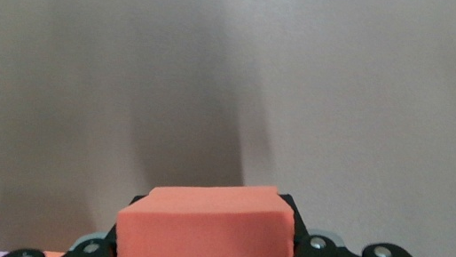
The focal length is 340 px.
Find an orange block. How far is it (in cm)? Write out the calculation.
Pixel: (192, 242)
Opposite edges: (117, 241), (292, 241)
Size in the image = 292 - 117 = 175 px
Real size ≈ 5.8 cm
Depth = focal length · real size / size in the image = 340 · 5.8 / 175 = 11.3 cm
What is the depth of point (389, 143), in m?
0.248
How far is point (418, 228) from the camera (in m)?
0.236
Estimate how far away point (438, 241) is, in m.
0.234
